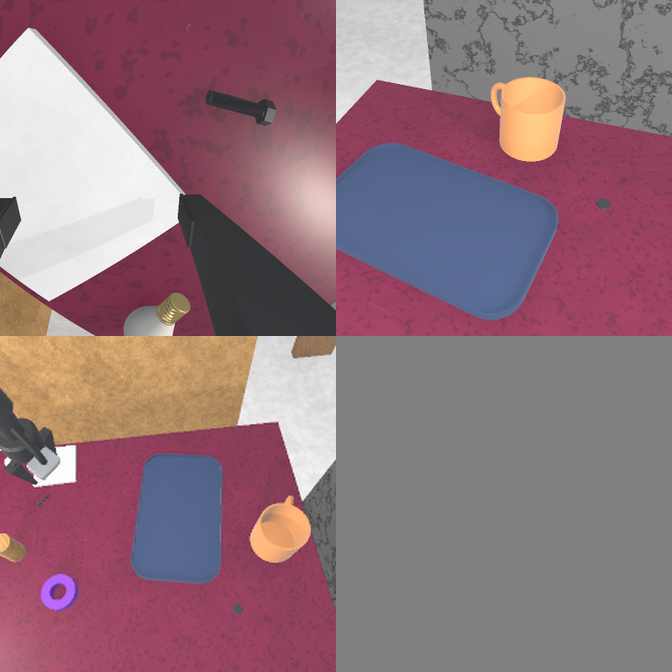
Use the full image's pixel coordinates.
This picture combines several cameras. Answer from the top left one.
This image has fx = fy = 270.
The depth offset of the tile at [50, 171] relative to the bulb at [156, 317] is -3 centimeters.
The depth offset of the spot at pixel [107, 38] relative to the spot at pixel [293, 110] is -2 centimeters.
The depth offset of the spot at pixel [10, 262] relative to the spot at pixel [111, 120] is 2 centimeters.
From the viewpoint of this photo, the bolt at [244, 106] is 10 centimeters away.
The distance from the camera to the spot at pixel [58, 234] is 11 centimeters.
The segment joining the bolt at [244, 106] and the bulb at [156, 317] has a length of 11 centimeters.
